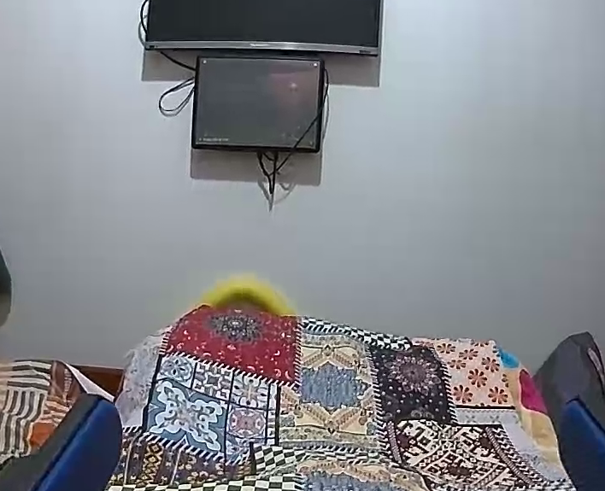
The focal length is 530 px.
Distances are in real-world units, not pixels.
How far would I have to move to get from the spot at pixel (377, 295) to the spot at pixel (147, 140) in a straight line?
92 cm
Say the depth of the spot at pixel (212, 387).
85 cm
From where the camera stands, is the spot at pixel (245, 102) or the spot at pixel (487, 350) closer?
the spot at pixel (487, 350)
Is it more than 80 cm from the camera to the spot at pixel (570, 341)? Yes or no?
yes
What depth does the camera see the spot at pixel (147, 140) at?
164 cm
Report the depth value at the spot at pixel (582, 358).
161 cm
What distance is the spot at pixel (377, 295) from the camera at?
175 cm
